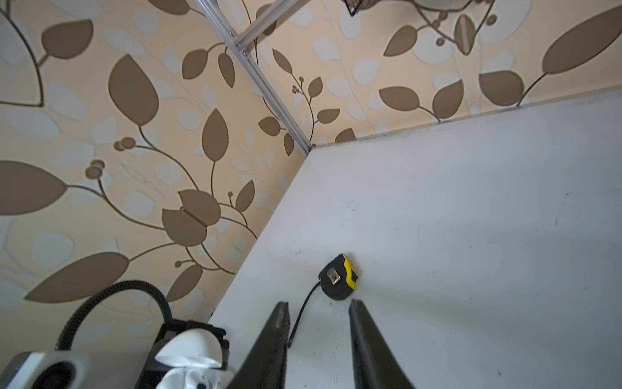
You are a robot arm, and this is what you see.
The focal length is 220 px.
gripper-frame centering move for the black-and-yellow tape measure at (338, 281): Right by 4.0 cm; down by 24.6 cm
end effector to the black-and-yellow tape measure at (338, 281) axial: 23.4 cm
